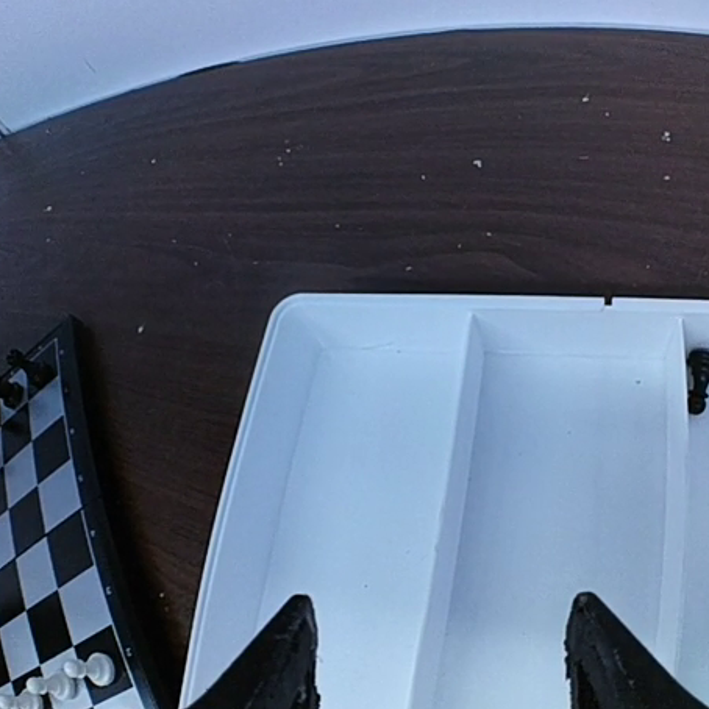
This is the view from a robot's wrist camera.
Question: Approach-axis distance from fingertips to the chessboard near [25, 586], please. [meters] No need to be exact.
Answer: Estimated 0.07 m.

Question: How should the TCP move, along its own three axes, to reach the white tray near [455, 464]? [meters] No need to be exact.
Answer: Go 0.01 m right, 0.03 m down and 0.09 m forward.

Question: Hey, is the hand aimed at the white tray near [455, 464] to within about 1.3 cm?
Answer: no

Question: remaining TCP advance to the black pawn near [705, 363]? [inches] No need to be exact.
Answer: 4 in or so.

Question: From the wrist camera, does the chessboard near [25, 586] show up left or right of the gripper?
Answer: Going by the photo, left.

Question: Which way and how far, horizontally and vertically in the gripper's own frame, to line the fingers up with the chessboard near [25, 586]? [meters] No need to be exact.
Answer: To line the gripper up with the chessboard near [25, 586] in its own frame, it should move 0.22 m left and 0.12 m down.

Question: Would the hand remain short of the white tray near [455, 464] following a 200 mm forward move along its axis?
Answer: no

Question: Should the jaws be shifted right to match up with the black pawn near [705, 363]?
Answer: yes

